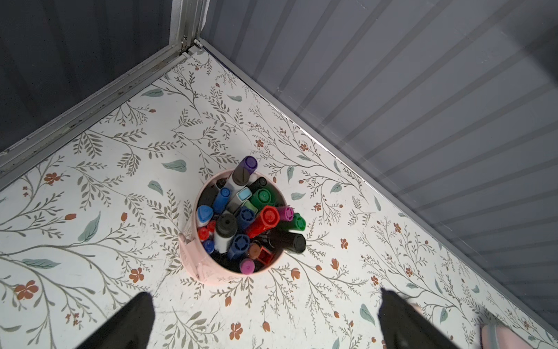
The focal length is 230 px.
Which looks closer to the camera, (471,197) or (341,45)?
(341,45)

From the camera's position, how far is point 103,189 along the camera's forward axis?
26.6 centimetres

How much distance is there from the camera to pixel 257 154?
39.3cm

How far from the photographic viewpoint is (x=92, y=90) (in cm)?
34.8

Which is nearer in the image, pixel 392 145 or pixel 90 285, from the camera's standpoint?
pixel 90 285

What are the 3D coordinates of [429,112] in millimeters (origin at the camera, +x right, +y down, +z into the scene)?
(246, -97, 401)

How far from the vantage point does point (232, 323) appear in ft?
0.910

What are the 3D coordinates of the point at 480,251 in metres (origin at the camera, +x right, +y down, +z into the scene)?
(0.452, 0.161, 0.559)

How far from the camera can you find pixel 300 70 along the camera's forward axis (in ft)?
1.442

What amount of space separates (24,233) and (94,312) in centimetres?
10.3

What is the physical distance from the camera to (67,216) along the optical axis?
0.241 meters

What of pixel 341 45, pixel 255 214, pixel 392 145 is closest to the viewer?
pixel 255 214

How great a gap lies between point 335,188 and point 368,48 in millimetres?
223

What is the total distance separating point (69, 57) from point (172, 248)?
0.862 feet

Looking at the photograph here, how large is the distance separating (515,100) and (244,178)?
401mm

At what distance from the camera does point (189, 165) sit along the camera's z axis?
0.328 metres

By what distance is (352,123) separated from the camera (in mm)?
472

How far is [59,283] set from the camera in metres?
0.218

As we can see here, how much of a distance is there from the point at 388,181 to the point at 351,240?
0.627 feet

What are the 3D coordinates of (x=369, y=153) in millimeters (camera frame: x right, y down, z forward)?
(190, -43, 505)

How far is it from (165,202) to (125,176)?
57 mm

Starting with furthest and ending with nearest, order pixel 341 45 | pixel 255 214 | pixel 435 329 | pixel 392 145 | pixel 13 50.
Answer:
pixel 392 145 → pixel 341 45 → pixel 13 50 → pixel 255 214 → pixel 435 329

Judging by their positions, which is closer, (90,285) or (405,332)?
(405,332)
